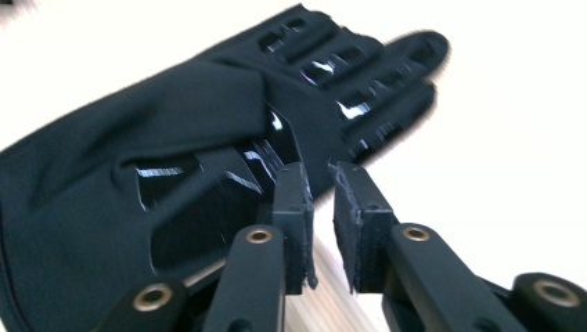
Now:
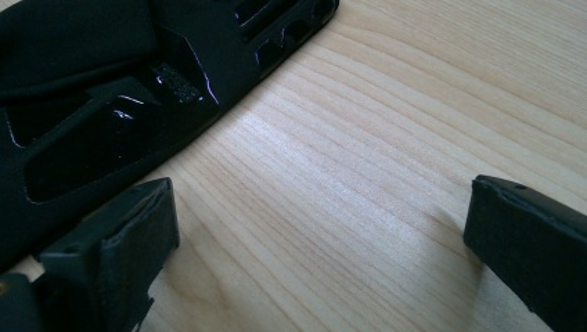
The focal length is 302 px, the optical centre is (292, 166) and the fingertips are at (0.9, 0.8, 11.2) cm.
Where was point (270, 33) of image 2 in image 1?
[366, 133]
